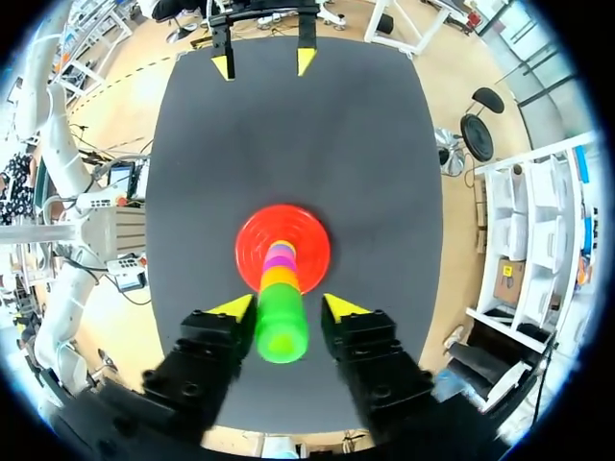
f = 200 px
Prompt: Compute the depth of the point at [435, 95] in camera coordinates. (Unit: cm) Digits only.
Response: 107

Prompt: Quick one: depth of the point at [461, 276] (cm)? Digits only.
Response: 107

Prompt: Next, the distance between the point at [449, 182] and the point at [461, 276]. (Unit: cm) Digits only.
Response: 68

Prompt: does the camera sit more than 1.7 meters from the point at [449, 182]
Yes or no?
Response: no

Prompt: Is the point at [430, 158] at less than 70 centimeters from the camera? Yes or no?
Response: yes

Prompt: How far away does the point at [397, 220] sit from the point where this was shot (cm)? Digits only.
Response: 37

